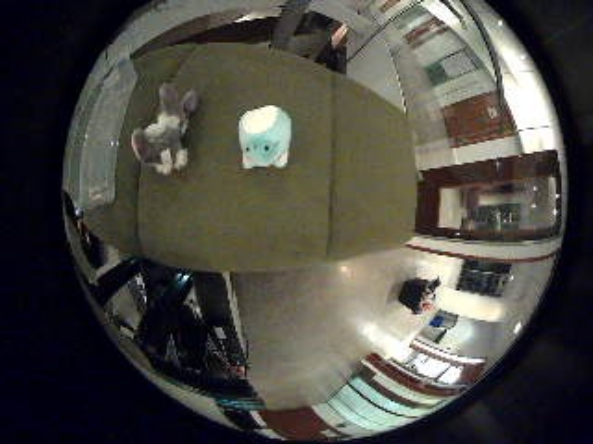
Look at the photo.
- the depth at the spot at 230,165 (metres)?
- I'd say 0.295 m.
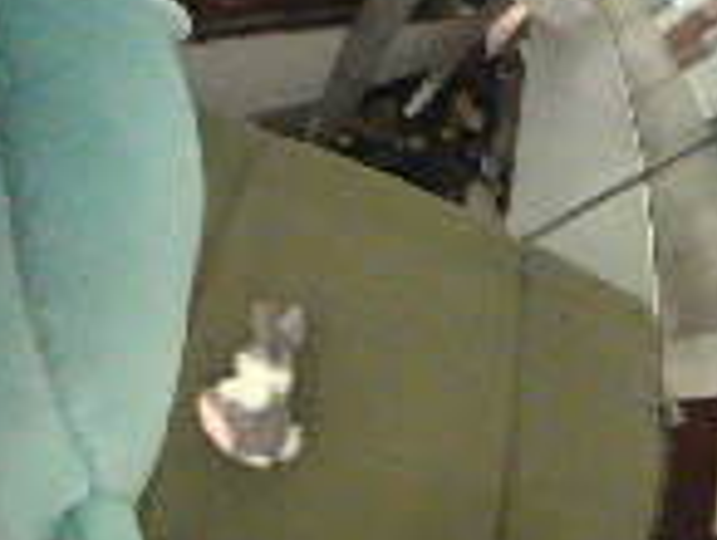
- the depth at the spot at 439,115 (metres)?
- I'd say 5.939 m.
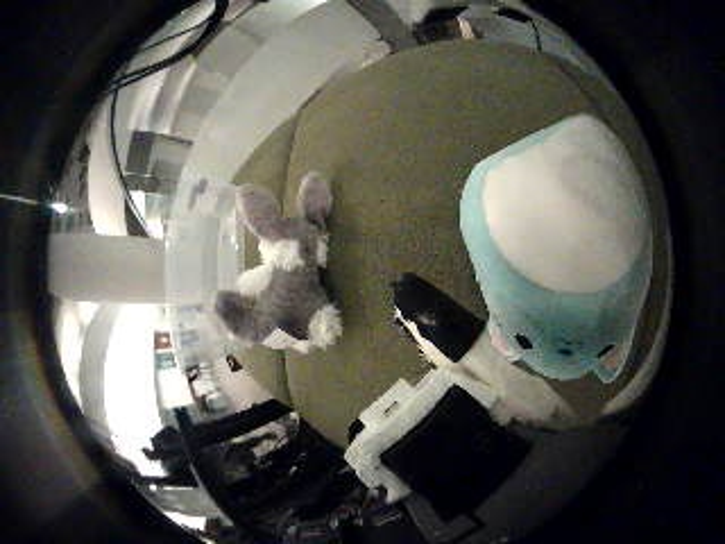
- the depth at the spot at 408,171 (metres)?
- I'd say 0.156 m.
